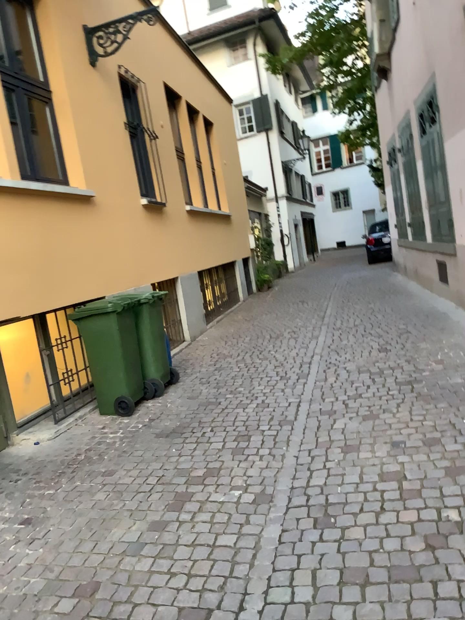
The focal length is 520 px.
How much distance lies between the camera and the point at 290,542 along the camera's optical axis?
7.86ft

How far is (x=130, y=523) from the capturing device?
8.98ft

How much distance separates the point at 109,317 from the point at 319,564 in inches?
118

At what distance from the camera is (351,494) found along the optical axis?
2.71 metres

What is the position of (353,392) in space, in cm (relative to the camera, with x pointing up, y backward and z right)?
(-75, -433, 102)

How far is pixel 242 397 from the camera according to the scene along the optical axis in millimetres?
4668

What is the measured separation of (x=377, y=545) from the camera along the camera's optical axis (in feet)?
7.39

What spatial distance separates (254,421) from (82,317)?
181cm

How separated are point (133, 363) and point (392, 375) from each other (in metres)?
2.32

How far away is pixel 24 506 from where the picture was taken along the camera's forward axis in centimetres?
306

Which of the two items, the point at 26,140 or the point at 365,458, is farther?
the point at 26,140

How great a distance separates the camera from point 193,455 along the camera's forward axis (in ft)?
11.6

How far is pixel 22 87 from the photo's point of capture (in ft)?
14.4

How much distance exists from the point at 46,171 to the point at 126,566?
3.50 m

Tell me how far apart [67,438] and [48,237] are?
171 centimetres

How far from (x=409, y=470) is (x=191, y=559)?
1.28 m

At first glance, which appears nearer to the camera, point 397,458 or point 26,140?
point 397,458

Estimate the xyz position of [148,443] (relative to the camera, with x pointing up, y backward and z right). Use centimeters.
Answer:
(-104, -384, -62)

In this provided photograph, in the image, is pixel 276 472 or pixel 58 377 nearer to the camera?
pixel 276 472

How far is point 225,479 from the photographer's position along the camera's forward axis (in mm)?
3119

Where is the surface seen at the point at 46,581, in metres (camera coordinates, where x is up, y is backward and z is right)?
(-1.25, -2.33, -0.83)
